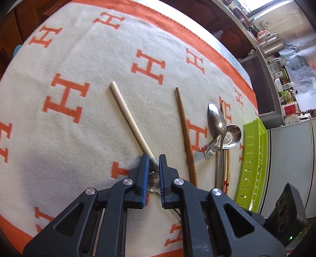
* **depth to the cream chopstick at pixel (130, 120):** 126 mm.
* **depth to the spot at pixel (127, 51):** 138 mm.
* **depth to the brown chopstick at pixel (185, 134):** 160 mm.
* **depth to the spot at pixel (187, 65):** 188 mm.
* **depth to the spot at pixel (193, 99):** 180 mm.
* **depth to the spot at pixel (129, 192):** 72 mm.
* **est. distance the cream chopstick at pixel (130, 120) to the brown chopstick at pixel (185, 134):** 75 mm.
